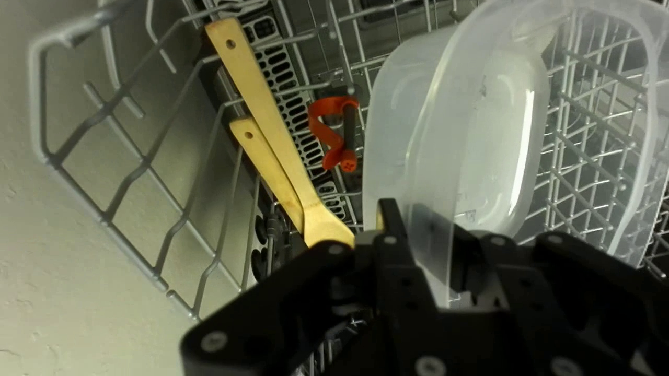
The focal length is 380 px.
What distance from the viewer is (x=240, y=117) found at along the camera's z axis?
0.34 metres

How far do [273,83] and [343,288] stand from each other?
0.24 m

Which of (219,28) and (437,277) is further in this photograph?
(219,28)

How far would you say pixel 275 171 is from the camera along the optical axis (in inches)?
14.45

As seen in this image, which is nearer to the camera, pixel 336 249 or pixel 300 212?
pixel 336 249

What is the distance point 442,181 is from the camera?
5.50 inches

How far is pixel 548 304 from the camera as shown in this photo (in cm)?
9.1

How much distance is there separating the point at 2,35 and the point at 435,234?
320mm

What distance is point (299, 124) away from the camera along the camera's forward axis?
13.30 inches

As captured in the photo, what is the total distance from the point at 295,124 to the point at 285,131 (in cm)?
1.1

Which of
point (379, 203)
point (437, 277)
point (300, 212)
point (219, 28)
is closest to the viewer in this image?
point (437, 277)

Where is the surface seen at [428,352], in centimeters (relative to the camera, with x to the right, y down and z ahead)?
(1.7, 3.1, 7.3)

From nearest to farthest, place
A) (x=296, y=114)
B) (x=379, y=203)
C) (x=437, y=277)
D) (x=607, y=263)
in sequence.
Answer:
(x=607, y=263) < (x=437, y=277) < (x=379, y=203) < (x=296, y=114)

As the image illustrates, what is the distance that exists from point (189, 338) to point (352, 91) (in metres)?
0.25

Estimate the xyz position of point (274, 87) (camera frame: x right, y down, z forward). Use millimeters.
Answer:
(-52, -85, 319)

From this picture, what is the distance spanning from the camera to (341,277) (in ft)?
0.38

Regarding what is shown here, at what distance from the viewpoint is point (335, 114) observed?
0.30m

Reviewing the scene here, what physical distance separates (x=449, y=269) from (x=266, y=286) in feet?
0.21

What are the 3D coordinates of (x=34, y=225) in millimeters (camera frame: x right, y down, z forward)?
(-221, 27, 280)

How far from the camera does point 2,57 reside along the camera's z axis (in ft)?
0.86

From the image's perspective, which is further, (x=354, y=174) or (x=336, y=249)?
(x=354, y=174)

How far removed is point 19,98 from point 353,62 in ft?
0.82

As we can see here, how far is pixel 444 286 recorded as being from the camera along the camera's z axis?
5.22 inches
